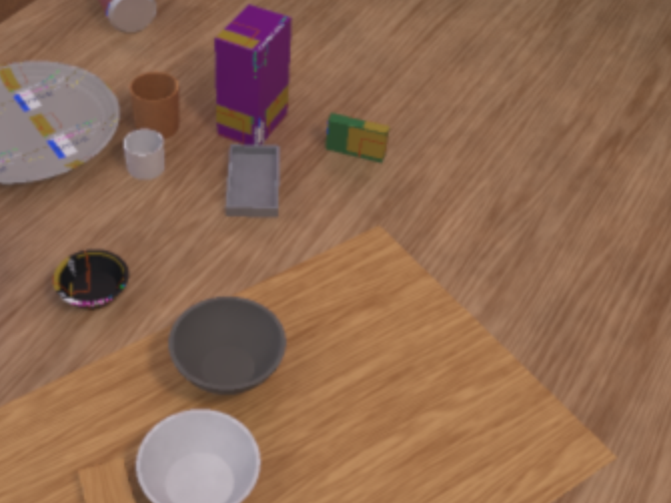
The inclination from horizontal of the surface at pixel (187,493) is 0°.
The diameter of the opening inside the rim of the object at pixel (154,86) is 1.7 inches.
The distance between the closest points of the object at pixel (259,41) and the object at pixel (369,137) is 2.1 inches.
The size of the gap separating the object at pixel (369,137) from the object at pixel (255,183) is 1.7 inches.
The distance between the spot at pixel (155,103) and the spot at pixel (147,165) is 2.4 inches.
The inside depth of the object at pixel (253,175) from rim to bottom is 0.3 inches.
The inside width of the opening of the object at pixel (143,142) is 1.3 inches.
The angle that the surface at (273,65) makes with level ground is 90°.
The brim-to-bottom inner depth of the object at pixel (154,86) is 1.6 inches.
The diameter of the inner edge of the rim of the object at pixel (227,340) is 3.1 inches.
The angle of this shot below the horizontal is 46°.
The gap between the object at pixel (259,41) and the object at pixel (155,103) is 1.4 inches.
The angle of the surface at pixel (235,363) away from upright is 90°.
